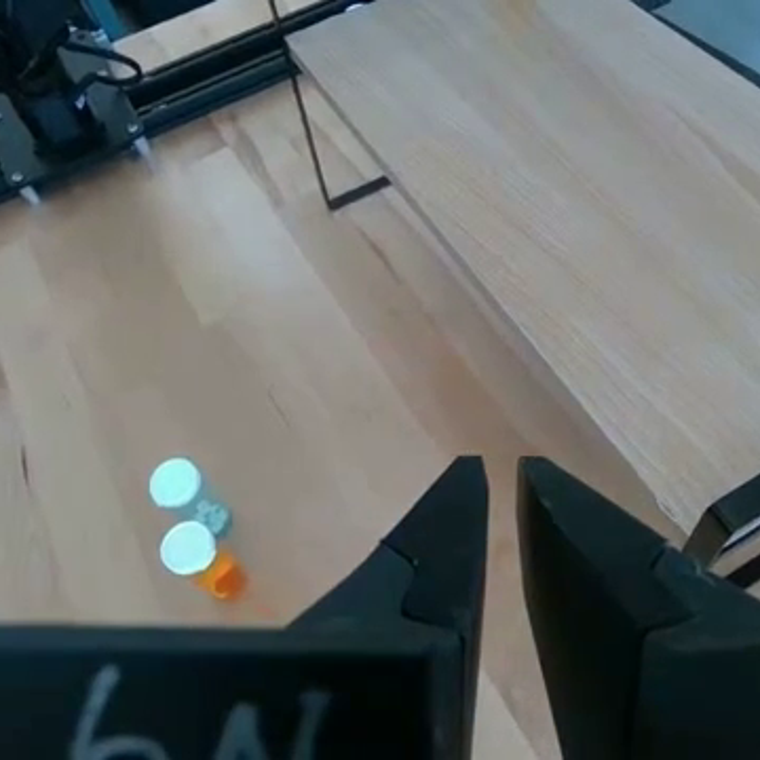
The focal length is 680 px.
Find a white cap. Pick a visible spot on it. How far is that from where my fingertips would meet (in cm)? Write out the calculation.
Where the fingertips would meet: at (499, 491), depth ≈ 10.9 cm
White cap: at (188, 549), depth ≈ 34.6 cm
Ahead = object depth - fingertip depth = 34.6 - 10.9 = 23.7 cm
Right of the fingertips ≈ -13.6 cm
Down from the fingertips ≈ 7.1 cm
Total distance = sqrt(ahead^2 + right^2 + down^2) = sqrt(23.7^2 + (-13.6)^2 + 7.1^2) = 28.2 cm
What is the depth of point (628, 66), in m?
0.39
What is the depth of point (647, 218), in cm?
32.1
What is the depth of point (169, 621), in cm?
38.6
